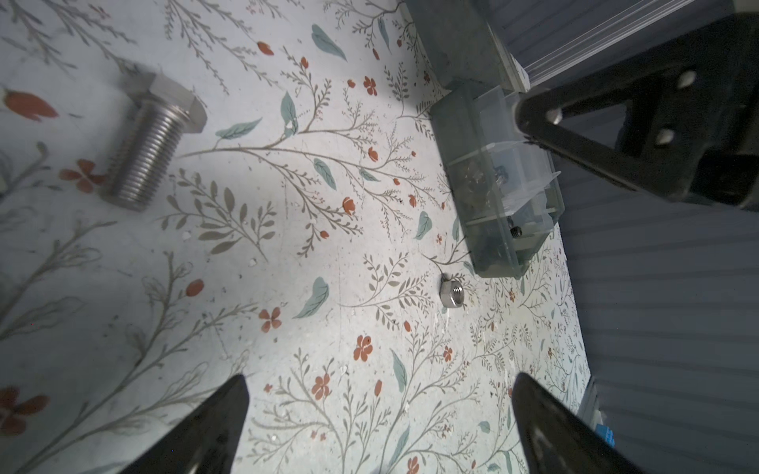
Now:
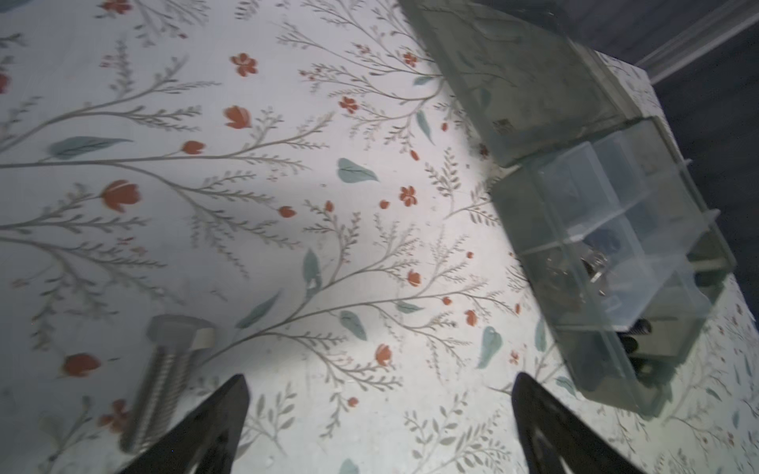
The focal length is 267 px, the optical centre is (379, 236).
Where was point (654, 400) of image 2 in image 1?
[521, 269]
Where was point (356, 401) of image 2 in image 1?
[327, 234]
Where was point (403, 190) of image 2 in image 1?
[367, 79]
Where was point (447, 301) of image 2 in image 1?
[397, 182]
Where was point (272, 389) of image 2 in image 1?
[254, 202]
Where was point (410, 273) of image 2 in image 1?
[370, 149]
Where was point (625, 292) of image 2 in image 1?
[511, 201]
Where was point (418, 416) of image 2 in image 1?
[373, 260]
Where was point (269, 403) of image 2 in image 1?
[252, 213]
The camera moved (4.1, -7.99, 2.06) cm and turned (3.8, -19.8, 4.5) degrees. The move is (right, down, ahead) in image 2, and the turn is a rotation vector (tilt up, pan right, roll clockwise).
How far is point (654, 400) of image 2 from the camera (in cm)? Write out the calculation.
Match in image 1: (521, 269)
Lens distortion: small, but non-square pixels can throw off triangulation
Depth: about 19.6 cm
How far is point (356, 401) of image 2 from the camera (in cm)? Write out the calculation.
Match in image 1: (327, 234)
Lens distortion: small, but non-square pixels can throw off triangulation
Depth: about 15.7 cm
